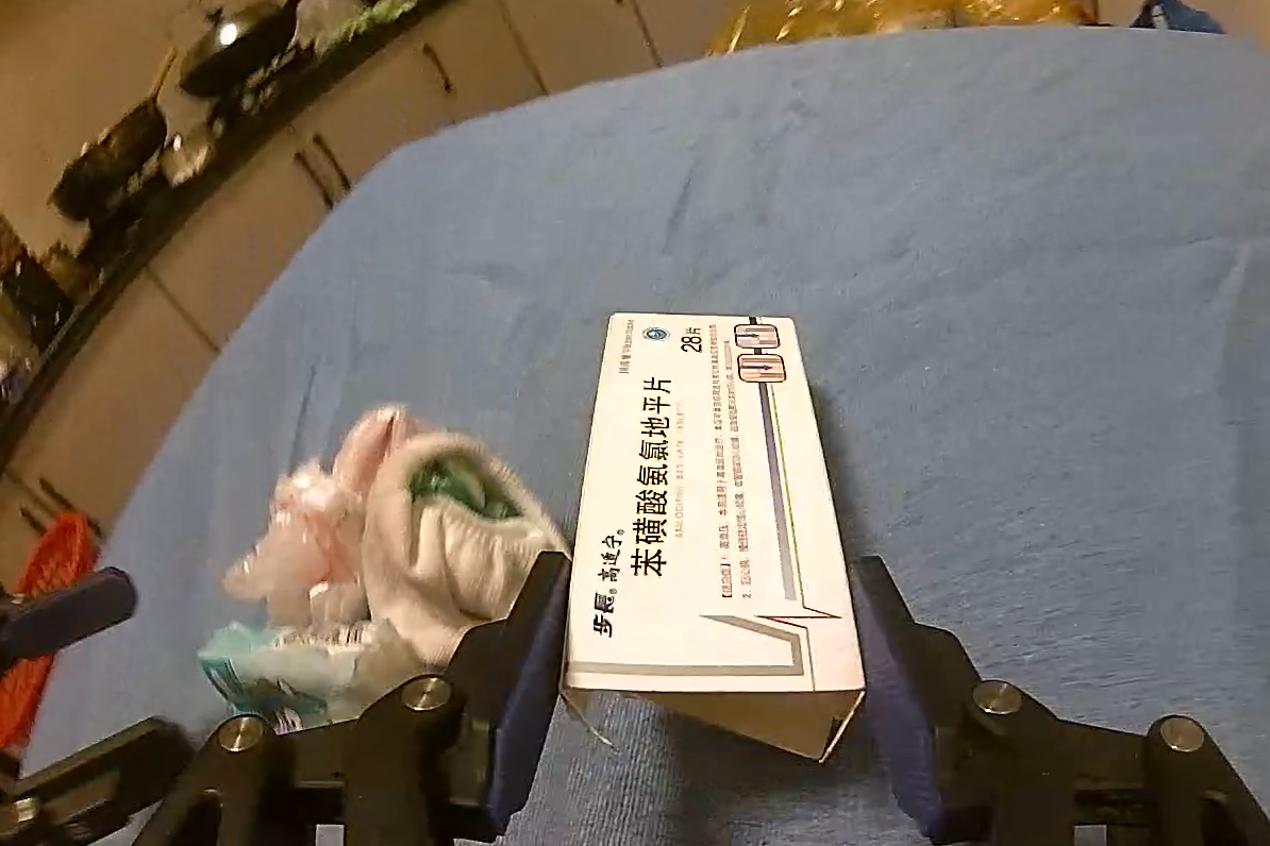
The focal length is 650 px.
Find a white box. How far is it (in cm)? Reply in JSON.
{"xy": [707, 588], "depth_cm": 10.6}
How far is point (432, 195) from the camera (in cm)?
40.4
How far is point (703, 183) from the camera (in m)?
0.297
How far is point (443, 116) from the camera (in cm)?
130.0
